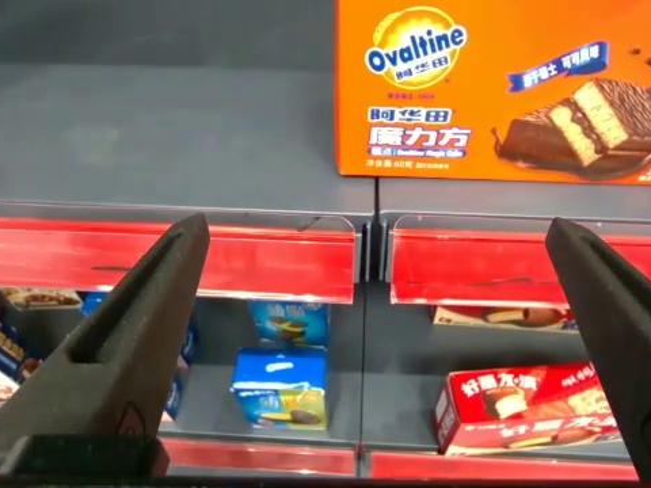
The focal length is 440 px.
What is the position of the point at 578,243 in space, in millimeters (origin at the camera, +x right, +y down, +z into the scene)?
(62, 0, 106)

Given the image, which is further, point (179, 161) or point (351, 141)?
point (179, 161)

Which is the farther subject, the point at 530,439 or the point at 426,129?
the point at 530,439

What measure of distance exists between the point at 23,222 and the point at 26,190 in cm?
2.3

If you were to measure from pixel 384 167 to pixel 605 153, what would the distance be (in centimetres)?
10.9

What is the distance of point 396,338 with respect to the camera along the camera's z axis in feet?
2.008

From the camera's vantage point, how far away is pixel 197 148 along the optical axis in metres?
0.261

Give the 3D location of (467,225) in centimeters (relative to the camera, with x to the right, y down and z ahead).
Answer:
(7.0, -0.9, 21.5)

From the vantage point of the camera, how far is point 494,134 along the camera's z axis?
0.681 ft

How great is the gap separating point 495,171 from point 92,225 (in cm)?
20.9

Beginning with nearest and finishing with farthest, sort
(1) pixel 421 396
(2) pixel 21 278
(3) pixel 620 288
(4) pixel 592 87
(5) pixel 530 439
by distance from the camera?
1. (3) pixel 620 288
2. (4) pixel 592 87
3. (2) pixel 21 278
4. (5) pixel 530 439
5. (1) pixel 421 396

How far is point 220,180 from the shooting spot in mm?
243

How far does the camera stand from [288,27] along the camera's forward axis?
0.346 meters

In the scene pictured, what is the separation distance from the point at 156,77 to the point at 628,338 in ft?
1.034

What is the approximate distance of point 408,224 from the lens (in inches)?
8.55

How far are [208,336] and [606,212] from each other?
1.733 ft

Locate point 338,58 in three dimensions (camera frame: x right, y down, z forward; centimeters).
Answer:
(0.6, -7.8, 18.6)

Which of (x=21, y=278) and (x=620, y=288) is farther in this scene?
(x=21, y=278)

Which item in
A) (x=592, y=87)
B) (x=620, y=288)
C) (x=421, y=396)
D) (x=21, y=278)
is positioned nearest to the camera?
(x=620, y=288)

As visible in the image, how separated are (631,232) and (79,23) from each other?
0.422 m

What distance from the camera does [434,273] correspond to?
22.1 centimetres

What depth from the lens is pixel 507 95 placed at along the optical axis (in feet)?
0.628

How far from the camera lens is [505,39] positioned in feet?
0.567
